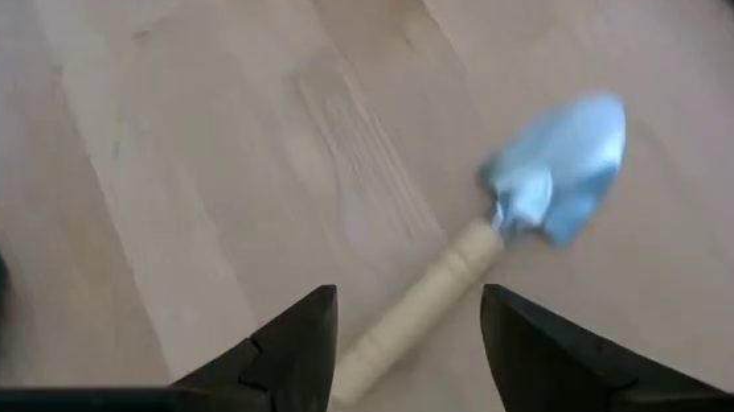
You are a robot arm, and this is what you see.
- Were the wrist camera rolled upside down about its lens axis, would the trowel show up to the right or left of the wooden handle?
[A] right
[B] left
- [B]
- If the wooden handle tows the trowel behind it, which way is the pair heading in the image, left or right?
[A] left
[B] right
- [A]
